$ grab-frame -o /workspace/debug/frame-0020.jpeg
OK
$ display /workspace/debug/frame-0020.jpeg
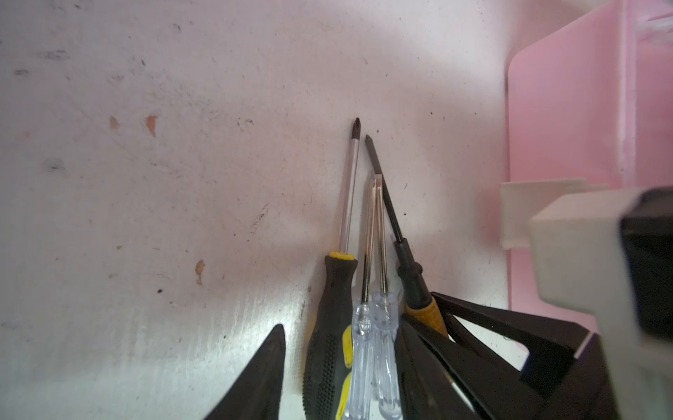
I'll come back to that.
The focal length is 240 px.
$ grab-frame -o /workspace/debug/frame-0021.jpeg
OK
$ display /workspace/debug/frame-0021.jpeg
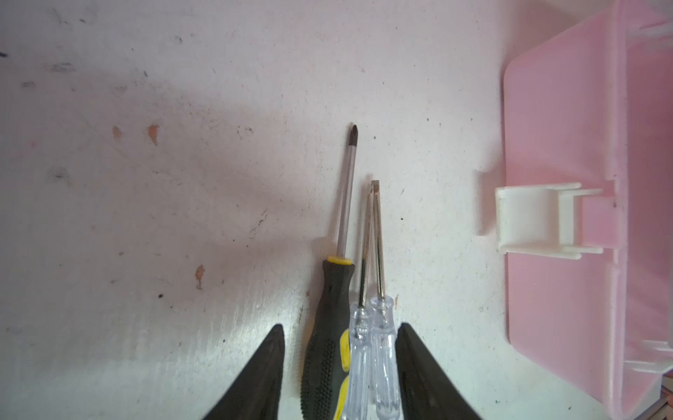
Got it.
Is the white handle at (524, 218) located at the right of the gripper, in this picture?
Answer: Yes.
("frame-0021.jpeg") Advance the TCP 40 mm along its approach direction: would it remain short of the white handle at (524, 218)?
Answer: Yes.
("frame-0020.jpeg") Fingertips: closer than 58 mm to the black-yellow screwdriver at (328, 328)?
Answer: Yes.
